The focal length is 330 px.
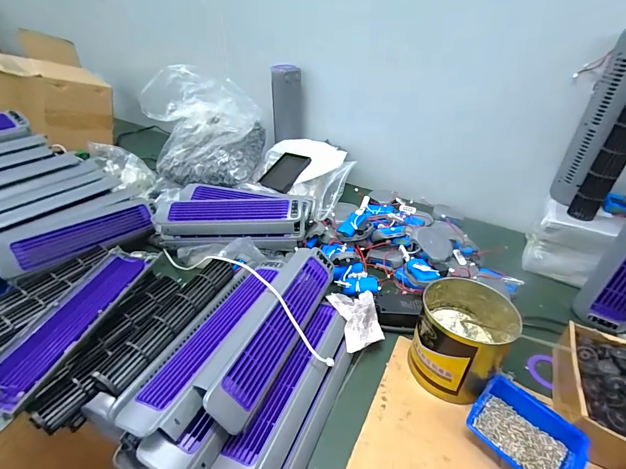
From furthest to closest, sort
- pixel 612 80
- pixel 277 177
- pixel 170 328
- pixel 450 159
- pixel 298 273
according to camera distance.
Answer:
pixel 450 159 > pixel 277 177 > pixel 612 80 > pixel 298 273 > pixel 170 328

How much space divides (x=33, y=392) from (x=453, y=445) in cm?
48.7

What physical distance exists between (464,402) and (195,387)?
35.1cm

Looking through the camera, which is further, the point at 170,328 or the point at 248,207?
the point at 248,207

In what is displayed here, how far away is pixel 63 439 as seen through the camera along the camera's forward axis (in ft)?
2.310

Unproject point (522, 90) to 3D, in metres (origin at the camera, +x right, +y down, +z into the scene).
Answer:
(0.522, -0.358, 0.823)

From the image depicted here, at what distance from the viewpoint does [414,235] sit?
65.3 cm

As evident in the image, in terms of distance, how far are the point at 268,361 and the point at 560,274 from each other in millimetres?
583

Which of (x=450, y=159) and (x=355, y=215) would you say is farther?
(x=450, y=159)

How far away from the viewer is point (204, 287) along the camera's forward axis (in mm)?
489

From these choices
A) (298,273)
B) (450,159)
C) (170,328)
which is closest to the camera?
(170,328)

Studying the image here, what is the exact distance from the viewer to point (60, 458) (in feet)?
2.332

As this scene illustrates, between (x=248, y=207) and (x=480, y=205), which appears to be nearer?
(x=248, y=207)

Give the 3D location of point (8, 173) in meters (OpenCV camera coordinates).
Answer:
(-0.570, -0.114, 0.619)

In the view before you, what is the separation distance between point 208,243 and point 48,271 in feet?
0.838

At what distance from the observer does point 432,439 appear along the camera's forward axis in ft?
1.367

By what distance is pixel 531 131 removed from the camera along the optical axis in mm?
811

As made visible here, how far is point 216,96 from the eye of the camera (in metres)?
0.785

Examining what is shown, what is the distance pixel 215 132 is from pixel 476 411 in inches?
29.76

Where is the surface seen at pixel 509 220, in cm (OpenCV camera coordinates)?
(51.1, -3.6, 85.9)

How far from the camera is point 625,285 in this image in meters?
0.515

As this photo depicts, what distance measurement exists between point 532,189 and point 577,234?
26.2 cm

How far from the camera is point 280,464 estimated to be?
1.196ft
